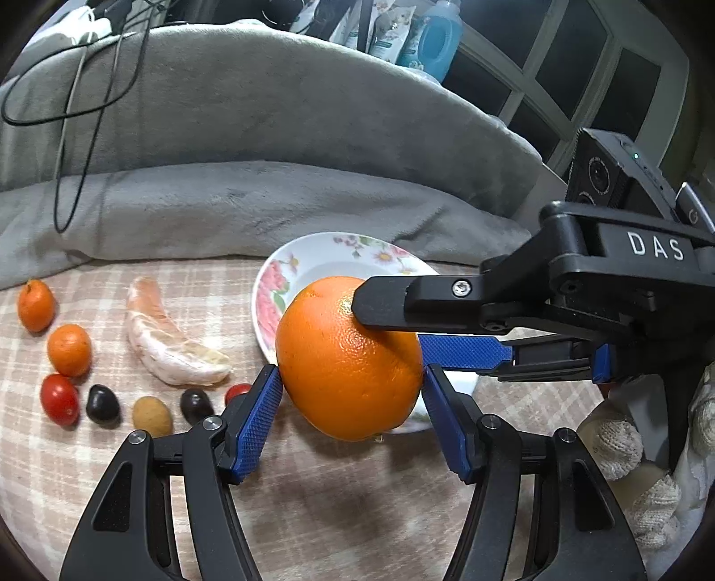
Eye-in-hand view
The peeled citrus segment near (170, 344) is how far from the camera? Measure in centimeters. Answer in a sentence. The peeled citrus segment near (170, 344) sits 13.5 cm from the camera.
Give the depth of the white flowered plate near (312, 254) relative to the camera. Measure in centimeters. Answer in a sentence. The white flowered plate near (312, 254) appears at a camera distance of 22.4 cm.
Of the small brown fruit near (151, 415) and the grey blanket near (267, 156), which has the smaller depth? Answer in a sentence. Comparing how far the small brown fruit near (151, 415) and the grey blanket near (267, 156) are from the camera, the nearer is the small brown fruit.
